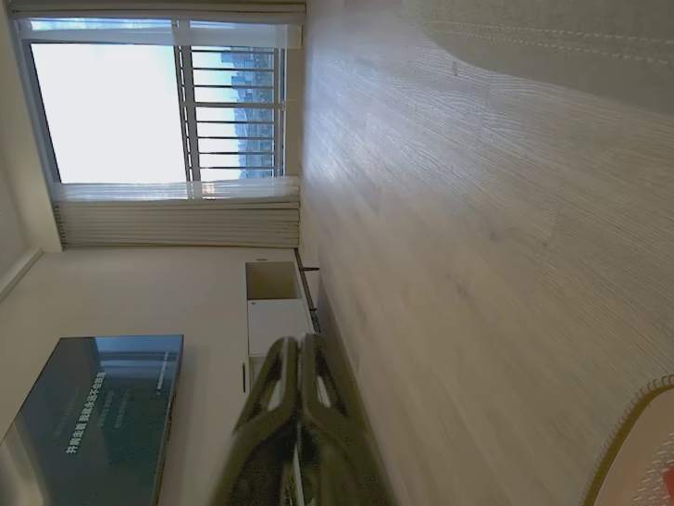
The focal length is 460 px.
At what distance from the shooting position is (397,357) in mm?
1521

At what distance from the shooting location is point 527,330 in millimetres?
835

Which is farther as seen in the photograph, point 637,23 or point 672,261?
point 672,261

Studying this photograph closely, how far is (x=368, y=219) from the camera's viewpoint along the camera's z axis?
1.83 metres

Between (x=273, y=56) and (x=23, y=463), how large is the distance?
3274 millimetres

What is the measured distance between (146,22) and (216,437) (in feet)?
10.61

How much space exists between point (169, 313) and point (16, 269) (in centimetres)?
160.5

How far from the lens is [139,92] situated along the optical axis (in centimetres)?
378.3

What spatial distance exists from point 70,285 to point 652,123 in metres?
3.68

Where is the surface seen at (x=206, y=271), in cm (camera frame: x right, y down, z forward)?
(-103.4, 15.5, 356.8)

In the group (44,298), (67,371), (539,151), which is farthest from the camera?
(44,298)

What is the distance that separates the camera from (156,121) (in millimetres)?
3868

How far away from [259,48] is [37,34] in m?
1.80

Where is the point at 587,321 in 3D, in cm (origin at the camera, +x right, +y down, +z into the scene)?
(36.1, 10.0, 69.0)

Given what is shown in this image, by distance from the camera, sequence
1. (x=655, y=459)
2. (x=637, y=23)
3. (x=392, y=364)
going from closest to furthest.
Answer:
1. (x=637, y=23)
2. (x=655, y=459)
3. (x=392, y=364)

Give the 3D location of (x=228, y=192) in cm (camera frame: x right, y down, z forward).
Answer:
(-92.9, -51.3, 387.1)

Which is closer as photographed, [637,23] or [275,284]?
[637,23]

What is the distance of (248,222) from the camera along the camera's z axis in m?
3.93

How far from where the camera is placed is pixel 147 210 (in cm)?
381.3

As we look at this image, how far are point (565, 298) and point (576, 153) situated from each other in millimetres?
219

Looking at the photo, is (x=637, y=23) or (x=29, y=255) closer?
(x=637, y=23)

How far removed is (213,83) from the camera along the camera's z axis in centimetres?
380.9

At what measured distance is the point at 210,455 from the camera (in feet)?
6.41
